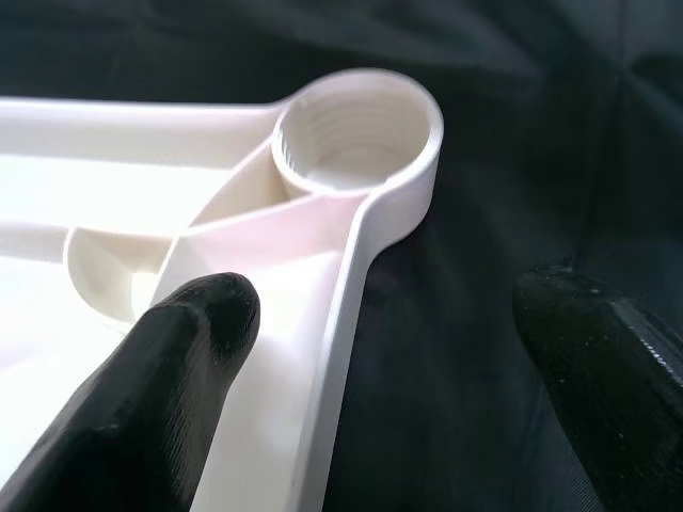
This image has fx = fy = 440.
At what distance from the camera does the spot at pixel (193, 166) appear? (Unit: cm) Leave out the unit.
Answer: 18.0
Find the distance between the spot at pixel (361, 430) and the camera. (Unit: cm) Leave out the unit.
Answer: 12.0
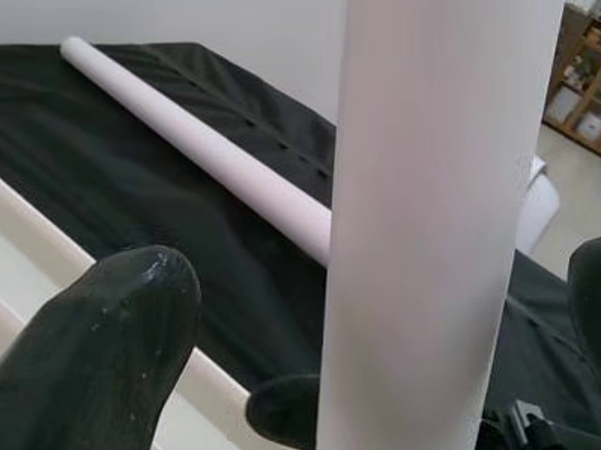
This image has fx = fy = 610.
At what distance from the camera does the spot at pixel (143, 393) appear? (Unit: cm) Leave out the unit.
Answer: 7.9
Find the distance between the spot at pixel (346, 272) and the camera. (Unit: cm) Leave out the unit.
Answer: 11.1
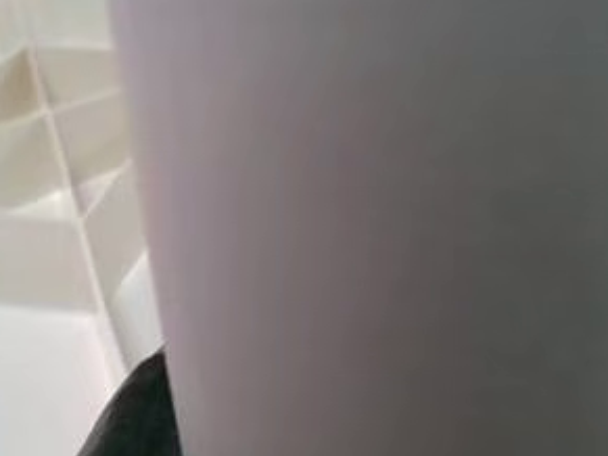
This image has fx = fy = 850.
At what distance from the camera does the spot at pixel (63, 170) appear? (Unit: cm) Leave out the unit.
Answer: 31.7
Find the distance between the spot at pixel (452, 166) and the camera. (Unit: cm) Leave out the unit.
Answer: 4.5
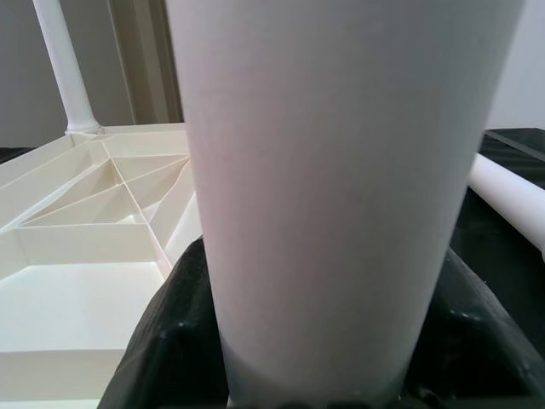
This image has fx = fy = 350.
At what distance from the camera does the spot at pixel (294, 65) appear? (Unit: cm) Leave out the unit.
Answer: 4.3
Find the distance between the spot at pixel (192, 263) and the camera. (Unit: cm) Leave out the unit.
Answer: 7.0
